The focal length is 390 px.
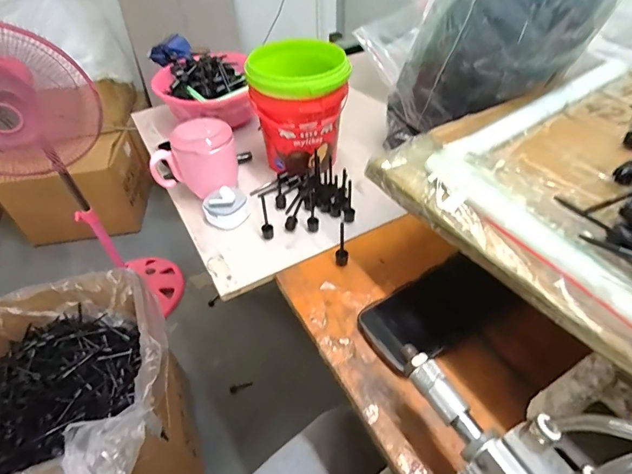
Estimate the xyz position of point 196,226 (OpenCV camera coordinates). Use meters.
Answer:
(-0.161, -0.014, 0.523)

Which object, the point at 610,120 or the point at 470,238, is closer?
the point at 470,238

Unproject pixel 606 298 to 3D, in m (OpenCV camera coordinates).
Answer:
(0.180, 0.038, 0.241)

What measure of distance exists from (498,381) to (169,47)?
80.3 cm

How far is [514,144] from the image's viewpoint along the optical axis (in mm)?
378

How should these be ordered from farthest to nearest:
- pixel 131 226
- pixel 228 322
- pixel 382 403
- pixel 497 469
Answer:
pixel 131 226
pixel 228 322
pixel 382 403
pixel 497 469

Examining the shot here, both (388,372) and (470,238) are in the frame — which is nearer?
(470,238)

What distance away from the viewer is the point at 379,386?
356mm

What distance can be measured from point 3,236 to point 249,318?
1128 millimetres

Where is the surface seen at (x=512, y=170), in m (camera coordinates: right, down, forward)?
(0.175, -0.059, 0.347)

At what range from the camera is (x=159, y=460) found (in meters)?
0.734

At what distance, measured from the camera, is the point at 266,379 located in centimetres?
108.2

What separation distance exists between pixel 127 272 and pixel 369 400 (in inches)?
25.86

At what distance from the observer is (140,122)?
0.736m

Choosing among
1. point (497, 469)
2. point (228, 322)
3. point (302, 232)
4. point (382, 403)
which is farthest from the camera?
point (228, 322)

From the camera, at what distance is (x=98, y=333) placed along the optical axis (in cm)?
82.0

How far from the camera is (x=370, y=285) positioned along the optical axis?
438 mm

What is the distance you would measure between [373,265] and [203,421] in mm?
834

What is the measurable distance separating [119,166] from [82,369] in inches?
35.58

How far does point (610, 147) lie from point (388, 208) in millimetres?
251

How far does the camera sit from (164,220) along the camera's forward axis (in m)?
1.579

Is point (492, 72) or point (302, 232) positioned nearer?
point (492, 72)

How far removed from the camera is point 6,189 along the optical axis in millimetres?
1388
